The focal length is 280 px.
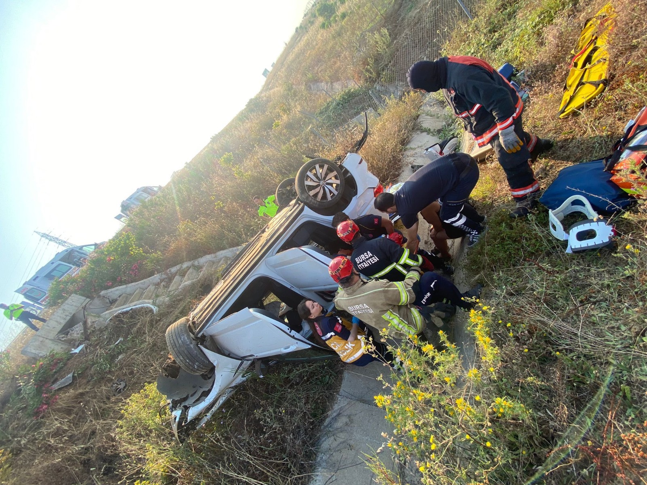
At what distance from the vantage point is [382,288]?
2.25 meters

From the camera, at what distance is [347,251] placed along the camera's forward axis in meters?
3.38

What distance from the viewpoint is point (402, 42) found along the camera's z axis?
27.8 feet

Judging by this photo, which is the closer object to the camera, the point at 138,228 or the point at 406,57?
the point at 406,57

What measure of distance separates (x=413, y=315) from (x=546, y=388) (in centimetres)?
95

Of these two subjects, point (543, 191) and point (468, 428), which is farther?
point (543, 191)

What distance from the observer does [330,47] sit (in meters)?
13.5

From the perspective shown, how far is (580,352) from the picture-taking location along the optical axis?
158cm

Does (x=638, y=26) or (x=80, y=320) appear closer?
(x=638, y=26)

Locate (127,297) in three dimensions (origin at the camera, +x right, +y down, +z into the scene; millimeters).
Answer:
(-5532, 1562, 8023)

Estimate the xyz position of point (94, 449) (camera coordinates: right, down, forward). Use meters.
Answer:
(-3.23, 2.91, 4.00)

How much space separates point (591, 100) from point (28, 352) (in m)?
11.3

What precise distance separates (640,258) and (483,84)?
5.50 ft

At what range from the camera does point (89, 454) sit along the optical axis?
3977 millimetres

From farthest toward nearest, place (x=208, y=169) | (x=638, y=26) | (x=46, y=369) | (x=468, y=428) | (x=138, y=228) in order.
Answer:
1. (x=208, y=169)
2. (x=138, y=228)
3. (x=46, y=369)
4. (x=638, y=26)
5. (x=468, y=428)

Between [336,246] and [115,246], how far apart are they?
29.6 ft

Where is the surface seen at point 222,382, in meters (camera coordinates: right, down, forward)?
(-1.07, 1.49, 3.01)

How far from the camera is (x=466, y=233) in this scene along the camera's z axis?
2943 millimetres

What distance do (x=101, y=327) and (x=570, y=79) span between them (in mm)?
9651

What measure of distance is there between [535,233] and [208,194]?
956cm

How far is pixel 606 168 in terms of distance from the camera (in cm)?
207

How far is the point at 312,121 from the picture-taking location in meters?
10.5

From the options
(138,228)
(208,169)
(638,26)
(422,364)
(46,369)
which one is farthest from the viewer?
(208,169)
